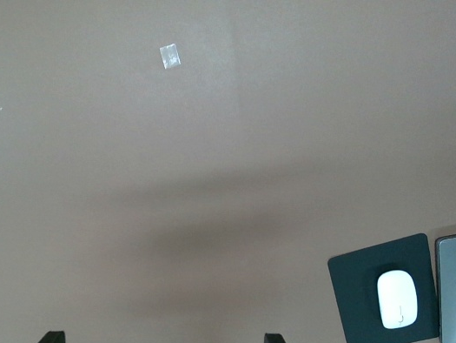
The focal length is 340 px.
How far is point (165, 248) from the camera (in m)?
0.582
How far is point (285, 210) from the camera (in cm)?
54.9
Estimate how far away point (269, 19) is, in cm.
46.9
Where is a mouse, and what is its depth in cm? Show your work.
Position in the image: (397, 295)
Edges: (378, 301), (416, 297)
Span in the image = √((416 − 378)² + (301 − 297)²) = 38 px
True span ≈ 6.1 cm
Depth = focal length × true span / span in the image = 340 × 6.1 / 38 = 54.6 cm
